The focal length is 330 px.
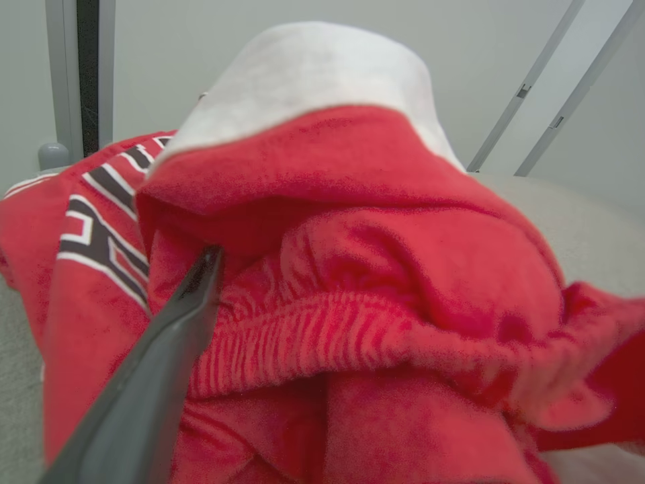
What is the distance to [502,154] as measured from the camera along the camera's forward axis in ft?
3.916

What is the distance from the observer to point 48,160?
43.5cm

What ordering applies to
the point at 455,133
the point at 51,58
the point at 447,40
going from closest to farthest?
1. the point at 51,58
2. the point at 447,40
3. the point at 455,133

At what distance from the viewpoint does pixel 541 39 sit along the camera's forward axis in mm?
1016

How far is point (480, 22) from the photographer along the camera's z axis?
80.8 centimetres

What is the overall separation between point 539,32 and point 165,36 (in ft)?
3.477

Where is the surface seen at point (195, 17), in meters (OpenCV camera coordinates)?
(-0.181, -0.324, 0.446)

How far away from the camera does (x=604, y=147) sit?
95.6 centimetres

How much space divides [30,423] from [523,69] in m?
1.343

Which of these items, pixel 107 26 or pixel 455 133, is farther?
pixel 455 133

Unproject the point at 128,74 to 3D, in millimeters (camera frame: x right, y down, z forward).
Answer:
(-278, -241, 438)

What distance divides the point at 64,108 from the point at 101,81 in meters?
0.064

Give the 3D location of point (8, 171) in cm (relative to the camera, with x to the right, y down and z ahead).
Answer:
(-44.9, -10.1, 41.2)

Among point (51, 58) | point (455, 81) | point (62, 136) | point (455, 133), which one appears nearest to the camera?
point (51, 58)

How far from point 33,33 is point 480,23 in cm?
90.2

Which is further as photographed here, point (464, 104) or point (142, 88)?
point (464, 104)

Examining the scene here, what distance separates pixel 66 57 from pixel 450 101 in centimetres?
89.8

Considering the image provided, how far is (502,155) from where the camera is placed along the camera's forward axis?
119.3 cm

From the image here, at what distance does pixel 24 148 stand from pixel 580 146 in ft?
4.312

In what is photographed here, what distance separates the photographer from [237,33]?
49.6 centimetres

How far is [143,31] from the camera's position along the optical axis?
1.367 ft

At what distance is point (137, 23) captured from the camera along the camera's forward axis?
40.7cm

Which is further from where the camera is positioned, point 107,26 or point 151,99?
point 151,99
